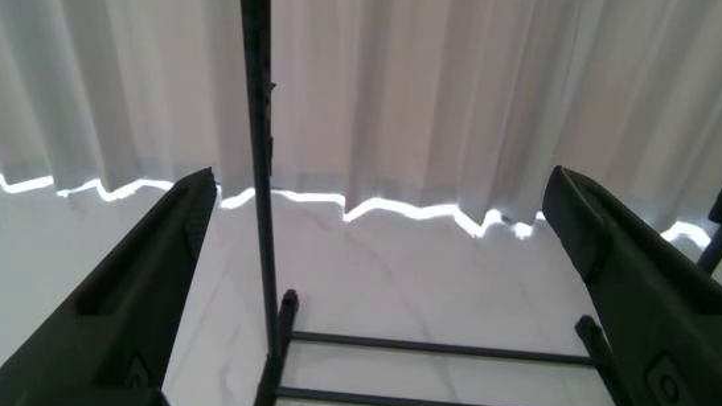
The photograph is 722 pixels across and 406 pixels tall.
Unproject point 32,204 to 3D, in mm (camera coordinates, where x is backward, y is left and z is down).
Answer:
(-1305, 1028, 5)

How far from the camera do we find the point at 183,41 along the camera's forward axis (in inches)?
46.35

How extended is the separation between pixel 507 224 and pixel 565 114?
38.6cm

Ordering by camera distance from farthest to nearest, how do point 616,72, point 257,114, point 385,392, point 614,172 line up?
point 614,172 > point 616,72 > point 385,392 > point 257,114

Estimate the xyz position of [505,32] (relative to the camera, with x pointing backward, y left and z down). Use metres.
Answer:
(-1.148, -0.385, -0.454)

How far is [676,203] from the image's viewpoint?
1.362 meters

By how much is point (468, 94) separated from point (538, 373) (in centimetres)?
75.4

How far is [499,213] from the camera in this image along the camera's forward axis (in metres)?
1.429

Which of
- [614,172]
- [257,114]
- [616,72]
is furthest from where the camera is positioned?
[614,172]

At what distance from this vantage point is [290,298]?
1.032m

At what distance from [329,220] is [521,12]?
2.584ft

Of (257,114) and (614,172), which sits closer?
(257,114)

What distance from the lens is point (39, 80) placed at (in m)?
1.204

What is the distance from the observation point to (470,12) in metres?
1.134

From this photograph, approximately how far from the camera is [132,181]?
1405 millimetres

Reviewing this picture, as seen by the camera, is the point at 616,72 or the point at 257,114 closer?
the point at 257,114

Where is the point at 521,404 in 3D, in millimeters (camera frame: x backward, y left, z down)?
(-884, -323, 404)

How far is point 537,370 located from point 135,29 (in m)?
1.348

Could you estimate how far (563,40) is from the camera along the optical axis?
3.760 feet

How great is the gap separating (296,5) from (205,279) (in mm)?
761

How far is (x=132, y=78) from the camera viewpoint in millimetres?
1253

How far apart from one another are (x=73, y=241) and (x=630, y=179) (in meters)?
1.680
